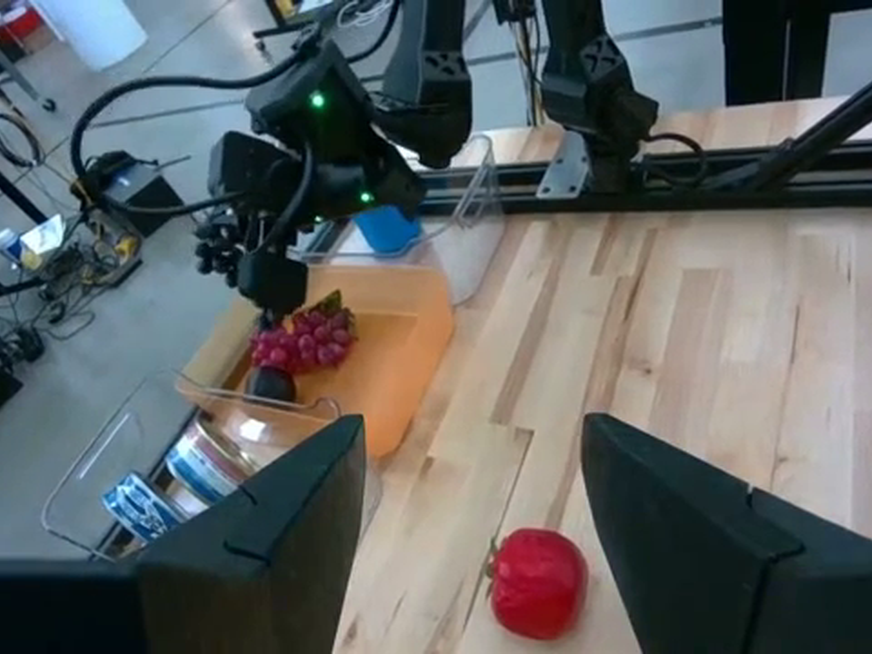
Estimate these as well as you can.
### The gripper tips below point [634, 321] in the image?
Yes.

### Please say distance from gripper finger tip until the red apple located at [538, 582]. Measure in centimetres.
It measures 29.4 cm.

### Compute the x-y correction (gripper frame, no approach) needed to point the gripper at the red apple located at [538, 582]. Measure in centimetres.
It's 6.1 cm to the right and 21.4 cm down in the gripper's frame.

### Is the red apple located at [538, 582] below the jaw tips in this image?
Yes.

